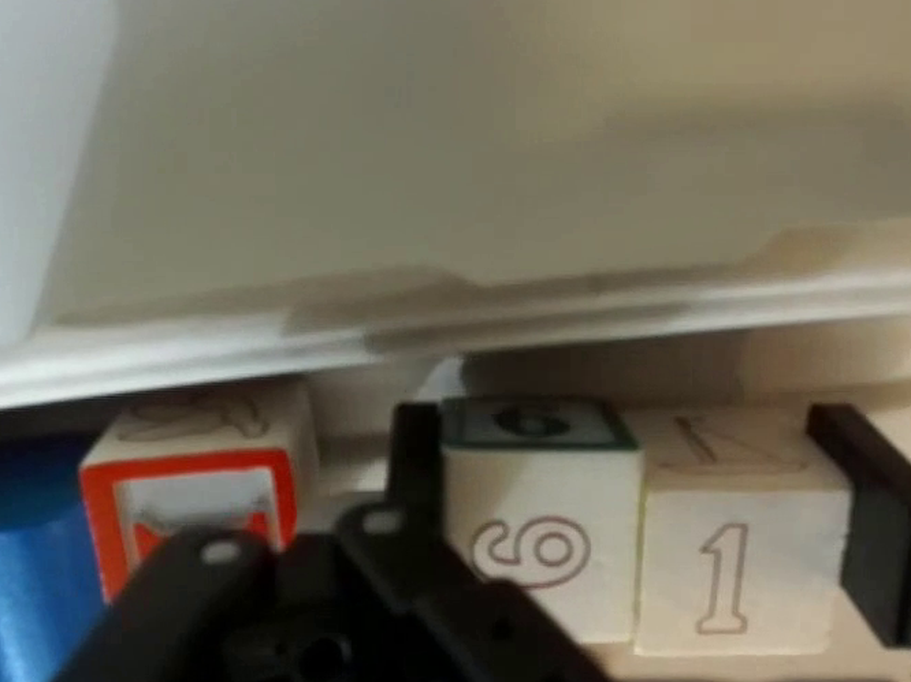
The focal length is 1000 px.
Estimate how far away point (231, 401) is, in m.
0.157
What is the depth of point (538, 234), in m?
0.166
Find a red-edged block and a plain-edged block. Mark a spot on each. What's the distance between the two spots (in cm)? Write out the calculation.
Red-edged block: at (200, 459), depth: about 13.9 cm
Plain-edged block: at (747, 498), depth: about 14.2 cm
Difference in the image plane: about 7.7 cm
Depth difference = 14.2 - 13.9 = 0.3 cm
Total distance = sqrt(difference in the image plane^2 + depth difference^2) = sqrt(7.7^2 + 0.3^2) = 7.7 cm
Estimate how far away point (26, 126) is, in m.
0.155
